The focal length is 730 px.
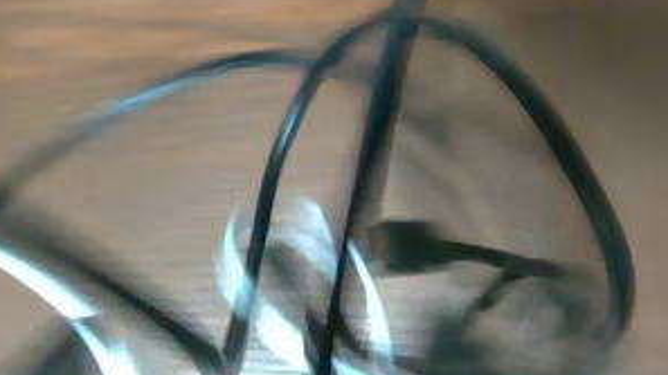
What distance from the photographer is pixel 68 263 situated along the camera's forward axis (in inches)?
12.22

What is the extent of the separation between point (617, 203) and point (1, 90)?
0.26 m

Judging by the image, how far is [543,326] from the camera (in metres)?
0.28

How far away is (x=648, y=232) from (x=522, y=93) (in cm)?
6.6

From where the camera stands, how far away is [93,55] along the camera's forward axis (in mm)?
315

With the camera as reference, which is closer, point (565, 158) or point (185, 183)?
point (565, 158)

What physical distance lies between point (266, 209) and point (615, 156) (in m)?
0.13

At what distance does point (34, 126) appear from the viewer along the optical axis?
317 mm

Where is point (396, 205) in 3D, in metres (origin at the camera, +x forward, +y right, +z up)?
(0.292, 0.023, -0.006)

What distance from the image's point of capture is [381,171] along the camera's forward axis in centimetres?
29.3

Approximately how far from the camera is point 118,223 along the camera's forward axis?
30.8cm

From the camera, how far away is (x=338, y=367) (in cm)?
29.1

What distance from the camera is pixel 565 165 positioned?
0.28 meters

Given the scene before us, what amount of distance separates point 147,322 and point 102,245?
3.8 centimetres

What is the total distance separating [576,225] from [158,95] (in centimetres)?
17.4

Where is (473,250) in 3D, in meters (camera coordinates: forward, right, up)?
(0.286, 0.051, -0.023)

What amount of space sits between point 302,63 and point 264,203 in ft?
0.20

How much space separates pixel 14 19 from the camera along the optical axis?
12.69 inches

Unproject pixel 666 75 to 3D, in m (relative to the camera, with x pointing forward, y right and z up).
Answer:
(0.280, 0.120, 0.042)

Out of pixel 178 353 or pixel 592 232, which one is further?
pixel 178 353
